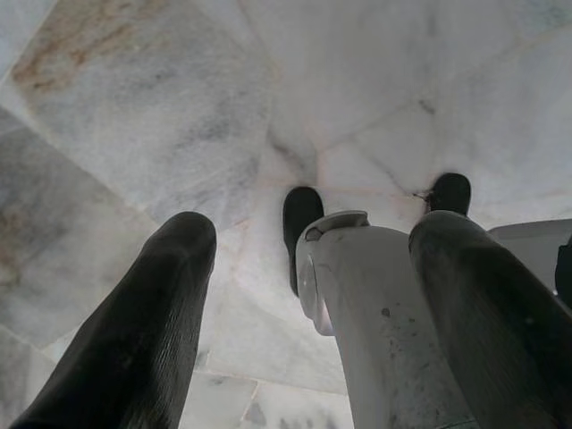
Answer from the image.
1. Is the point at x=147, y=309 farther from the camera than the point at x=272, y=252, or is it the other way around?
The point at x=272, y=252 is more distant.
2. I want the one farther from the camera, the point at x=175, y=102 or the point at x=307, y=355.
The point at x=307, y=355 is further away.
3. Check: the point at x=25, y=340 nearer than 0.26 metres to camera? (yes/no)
no
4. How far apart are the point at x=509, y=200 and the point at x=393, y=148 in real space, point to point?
About 0.248 metres.
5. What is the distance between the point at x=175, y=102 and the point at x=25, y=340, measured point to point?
Best guess: 0.507 metres.
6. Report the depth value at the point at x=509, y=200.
0.658 metres.
